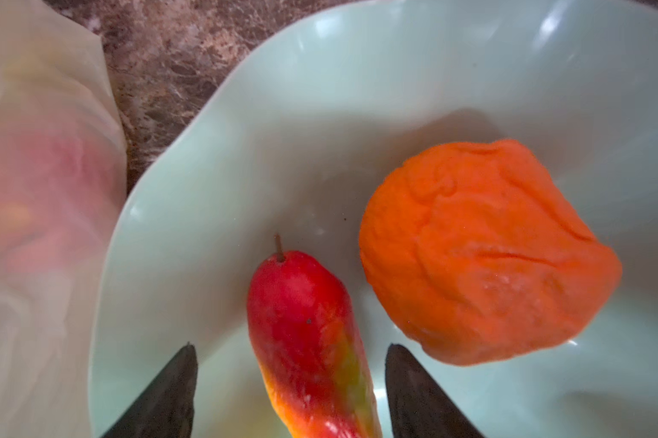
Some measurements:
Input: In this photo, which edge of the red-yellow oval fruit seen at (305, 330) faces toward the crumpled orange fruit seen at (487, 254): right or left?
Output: right
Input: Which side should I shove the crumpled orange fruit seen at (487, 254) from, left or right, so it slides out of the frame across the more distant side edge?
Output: right
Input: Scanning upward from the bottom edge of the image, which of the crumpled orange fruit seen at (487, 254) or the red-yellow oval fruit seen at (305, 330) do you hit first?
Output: the red-yellow oval fruit
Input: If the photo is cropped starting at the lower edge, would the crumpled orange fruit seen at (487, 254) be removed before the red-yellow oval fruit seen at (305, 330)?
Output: no
